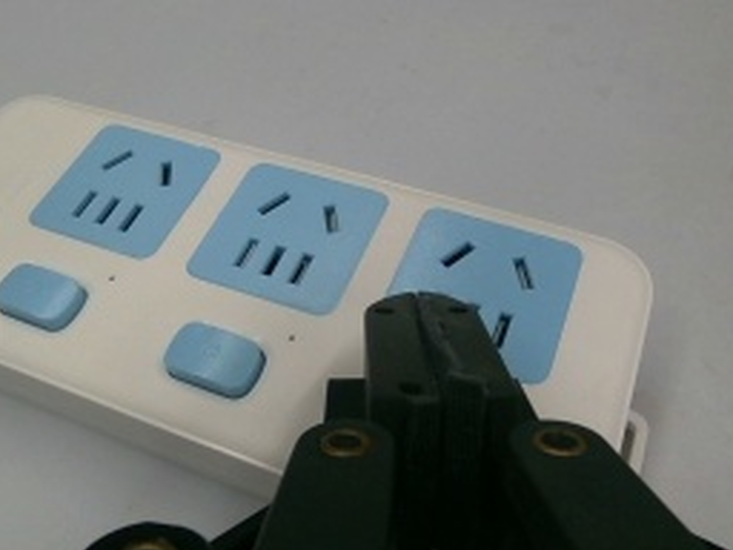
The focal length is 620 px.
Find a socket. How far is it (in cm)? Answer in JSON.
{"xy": [505, 267], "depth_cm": 12.5}
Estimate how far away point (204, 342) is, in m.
0.119
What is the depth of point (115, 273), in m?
0.131
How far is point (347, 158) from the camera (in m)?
0.180
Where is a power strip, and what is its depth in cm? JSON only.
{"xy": [133, 264], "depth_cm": 13.2}
